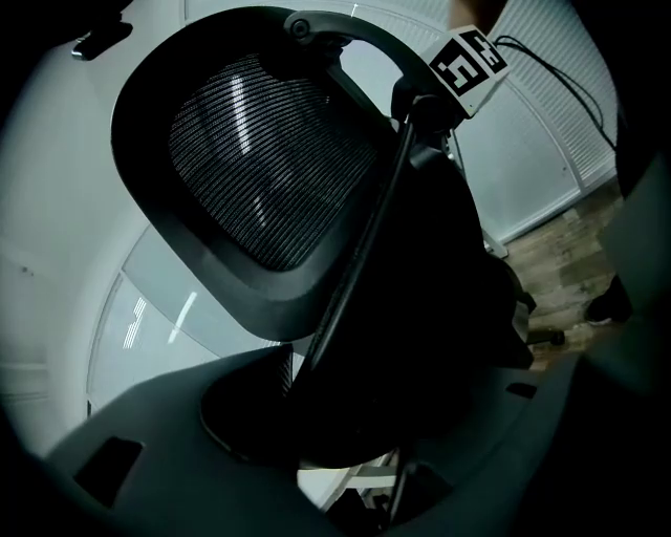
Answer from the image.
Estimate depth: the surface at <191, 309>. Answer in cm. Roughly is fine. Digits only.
73
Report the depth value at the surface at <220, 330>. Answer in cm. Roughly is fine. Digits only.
75
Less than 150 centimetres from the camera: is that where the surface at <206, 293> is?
yep
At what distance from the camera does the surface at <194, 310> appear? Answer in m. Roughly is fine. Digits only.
0.74
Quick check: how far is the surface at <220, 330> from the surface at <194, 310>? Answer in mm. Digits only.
210
